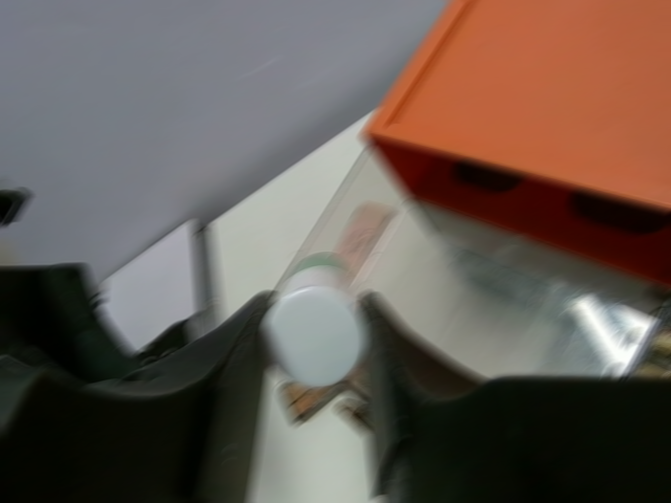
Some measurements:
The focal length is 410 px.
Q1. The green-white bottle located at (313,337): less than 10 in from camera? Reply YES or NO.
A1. YES

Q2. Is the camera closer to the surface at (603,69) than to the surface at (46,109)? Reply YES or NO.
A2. YES

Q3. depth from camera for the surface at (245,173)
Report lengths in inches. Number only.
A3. 26.0

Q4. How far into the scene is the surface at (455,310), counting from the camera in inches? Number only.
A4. 16.0

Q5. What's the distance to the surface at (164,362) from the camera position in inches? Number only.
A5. 3.4

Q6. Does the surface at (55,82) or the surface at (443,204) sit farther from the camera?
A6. surface at (55,82)

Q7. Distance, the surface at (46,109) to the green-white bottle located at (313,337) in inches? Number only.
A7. 22.2

